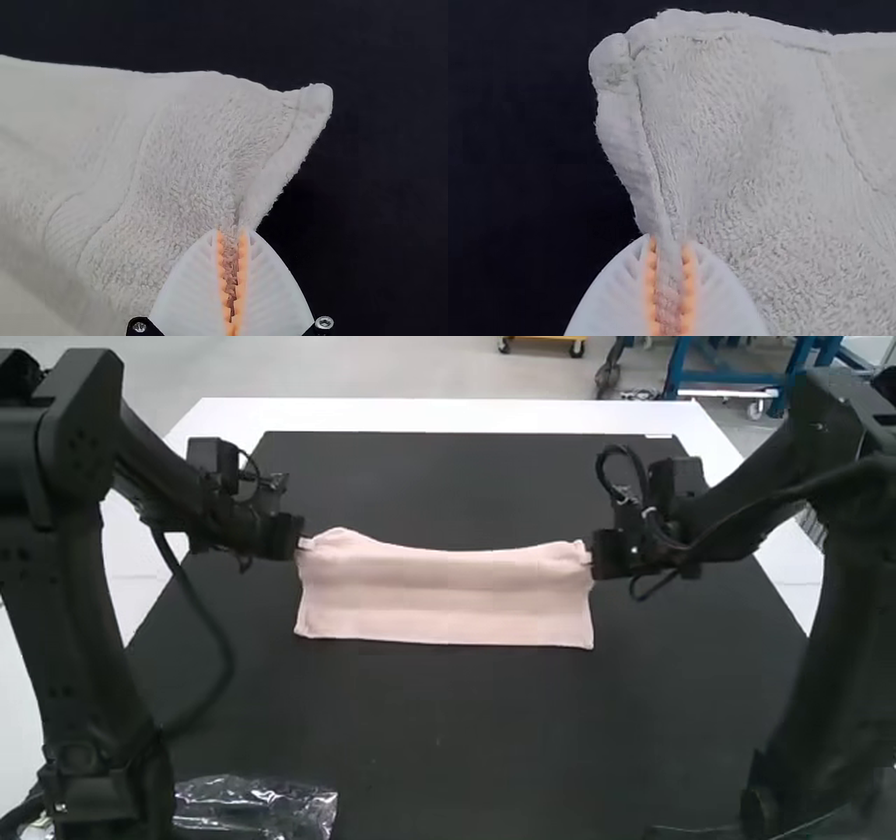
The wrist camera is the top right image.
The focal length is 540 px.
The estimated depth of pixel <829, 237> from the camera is 14.3 centimetres.
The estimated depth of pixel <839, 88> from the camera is 15.9 centimetres.
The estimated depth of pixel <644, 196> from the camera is 13.2 centimetres.
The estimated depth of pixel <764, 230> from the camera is 14.1 centimetres.
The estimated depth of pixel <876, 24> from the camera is 22.9 centimetres.
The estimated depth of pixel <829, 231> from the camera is 14.4 centimetres.
